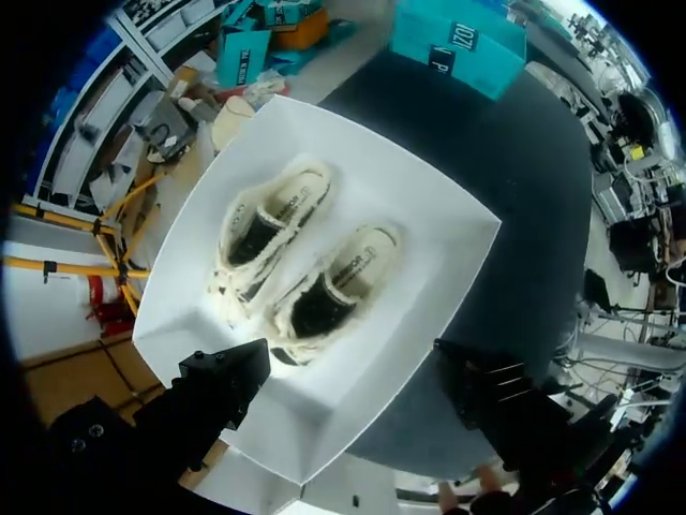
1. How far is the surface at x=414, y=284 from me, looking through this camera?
About 32.4 cm
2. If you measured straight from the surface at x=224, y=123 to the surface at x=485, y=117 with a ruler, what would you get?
About 128.3 cm
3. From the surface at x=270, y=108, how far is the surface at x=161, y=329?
About 35.0 cm
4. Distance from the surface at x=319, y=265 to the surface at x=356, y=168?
About 14.2 cm
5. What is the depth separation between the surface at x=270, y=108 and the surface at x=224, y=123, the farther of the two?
About 75.7 cm
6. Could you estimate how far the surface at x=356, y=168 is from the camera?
About 29.2 cm
